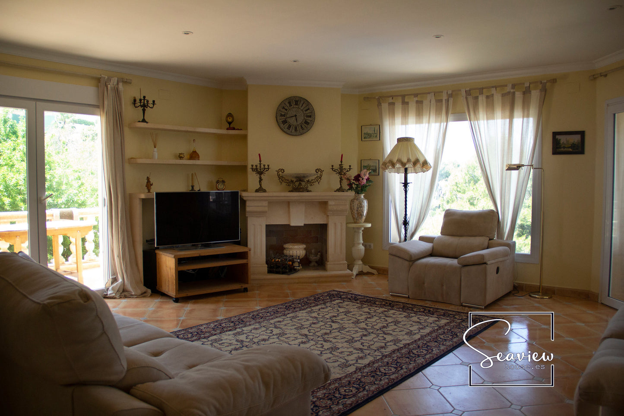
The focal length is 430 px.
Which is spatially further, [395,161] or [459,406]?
[395,161]

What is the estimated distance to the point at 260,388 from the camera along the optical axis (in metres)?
1.48

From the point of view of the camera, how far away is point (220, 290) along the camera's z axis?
4789 millimetres

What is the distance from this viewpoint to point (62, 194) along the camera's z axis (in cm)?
458

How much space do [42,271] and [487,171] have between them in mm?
4935

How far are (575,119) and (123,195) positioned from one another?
16.9ft

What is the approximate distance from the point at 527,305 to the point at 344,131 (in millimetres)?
3204

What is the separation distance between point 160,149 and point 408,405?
4.16 meters

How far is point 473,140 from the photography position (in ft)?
17.6

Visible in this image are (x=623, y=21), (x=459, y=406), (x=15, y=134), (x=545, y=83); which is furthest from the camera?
(x=545, y=83)

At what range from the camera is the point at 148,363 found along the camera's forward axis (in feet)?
4.80

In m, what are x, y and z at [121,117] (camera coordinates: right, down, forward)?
(-2.14, -1.02, 4.86)

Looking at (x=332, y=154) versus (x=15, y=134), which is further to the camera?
(x=332, y=154)

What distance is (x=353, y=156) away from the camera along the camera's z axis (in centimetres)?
618

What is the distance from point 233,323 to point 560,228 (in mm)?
3841

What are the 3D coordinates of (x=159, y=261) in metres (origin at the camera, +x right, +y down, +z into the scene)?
(-1.72, 0.60, 4.88)

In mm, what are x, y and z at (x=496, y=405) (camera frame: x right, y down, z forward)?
(1010, 1081, 2375)

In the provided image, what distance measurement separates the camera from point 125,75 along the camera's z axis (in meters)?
4.98

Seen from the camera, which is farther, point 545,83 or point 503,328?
point 545,83

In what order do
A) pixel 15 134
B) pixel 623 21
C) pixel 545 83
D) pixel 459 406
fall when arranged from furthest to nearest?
1. pixel 545 83
2. pixel 15 134
3. pixel 623 21
4. pixel 459 406

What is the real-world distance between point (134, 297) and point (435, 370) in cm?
341

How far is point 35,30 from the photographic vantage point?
375 cm

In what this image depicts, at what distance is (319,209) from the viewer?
19.0 ft
